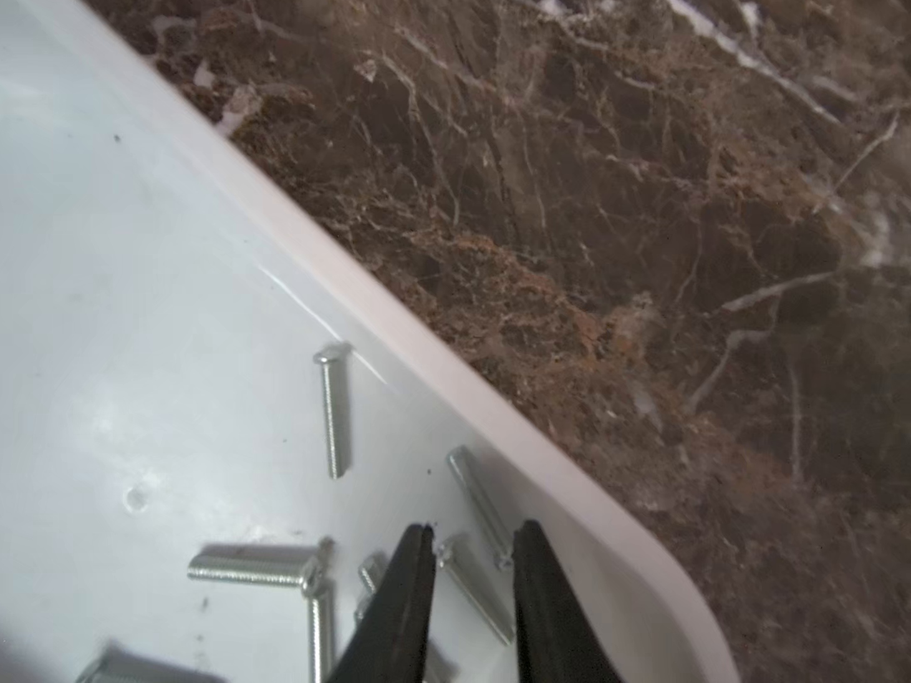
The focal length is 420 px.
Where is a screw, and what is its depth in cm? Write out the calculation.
Pixel: (449, 551)
Endpoints: (442, 542), (504, 643)
Apparent size = sqrt((504 - 442)^2 + (643 - 542)^2) = 119 px
True size: about 3.4 cm
Depth = focal length * true size / apparent size = 420 * 3.4 / 119 = 12.0 cm
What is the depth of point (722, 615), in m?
0.134
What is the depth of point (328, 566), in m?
0.117
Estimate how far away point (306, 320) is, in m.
0.119
